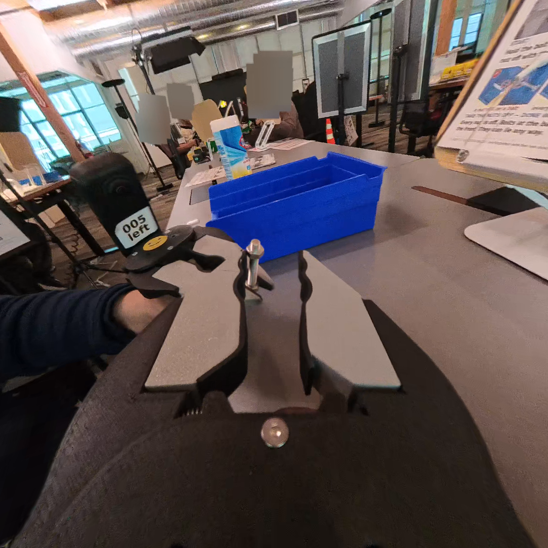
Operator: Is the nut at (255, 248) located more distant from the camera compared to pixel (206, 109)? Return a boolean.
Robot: false
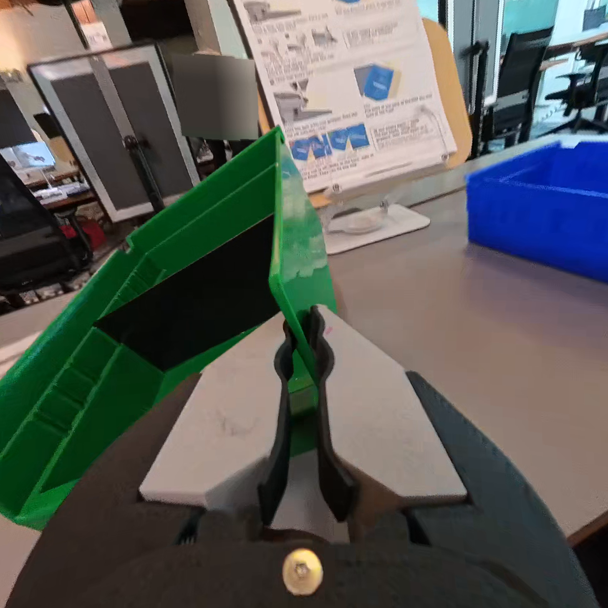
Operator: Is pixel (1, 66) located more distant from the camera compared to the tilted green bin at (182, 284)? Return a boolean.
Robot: true
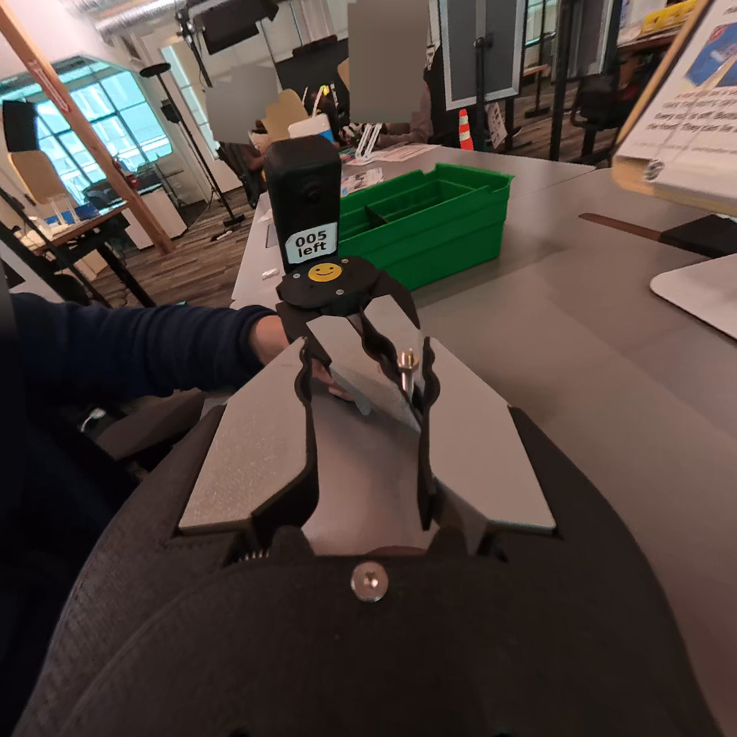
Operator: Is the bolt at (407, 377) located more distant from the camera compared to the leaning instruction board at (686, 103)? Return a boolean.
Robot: false
